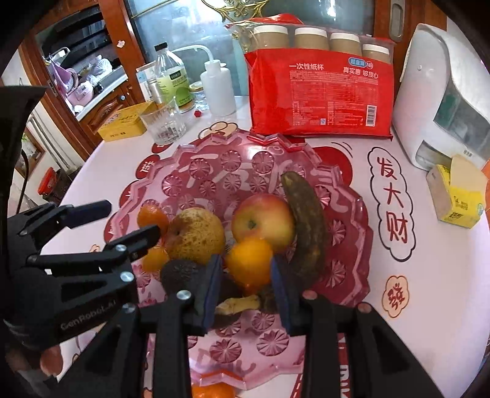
[request] the orange located at (247, 260), width
Give it in cm. A rough figure will do. Tell me briefly.
[reply] For the orange located at (247, 260), the width is 4 centimetres.
[request] What's the depth to the orange located at (247, 260)? Give it in cm. A rough figure will do. Use a full sentence.
[reply] The camera sees the orange located at (247, 260) at a depth of 15 centimetres.
[request] Please compute the straight-line distance between the red patterned fruit dish located at (215, 173) and the orange located at (247, 260). Give it in cm. A rough figure will do. Use a full sentence.
[reply] The straight-line distance between the red patterned fruit dish located at (215, 173) and the orange located at (247, 260) is 14 centimetres.
[request] Please tell me the depth of the red patterned fruit dish located at (215, 173) as seen from the camera. Give it in cm. A rough figure will do. Use a full sentence.
[reply] Looking through the camera, the red patterned fruit dish located at (215, 173) is about 25 centimetres away.
